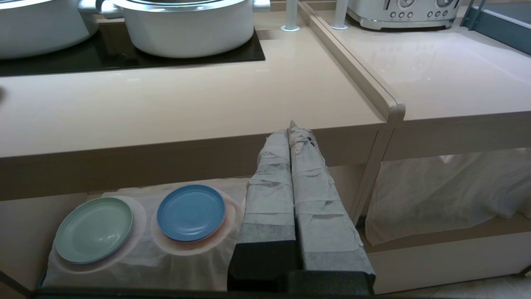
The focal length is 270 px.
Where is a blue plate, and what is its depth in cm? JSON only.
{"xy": [190, 212], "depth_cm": 77.6}
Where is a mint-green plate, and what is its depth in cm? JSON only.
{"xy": [94, 229], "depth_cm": 73.9}
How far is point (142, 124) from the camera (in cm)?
42.5
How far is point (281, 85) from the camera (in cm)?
51.8
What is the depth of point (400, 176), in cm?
69.8
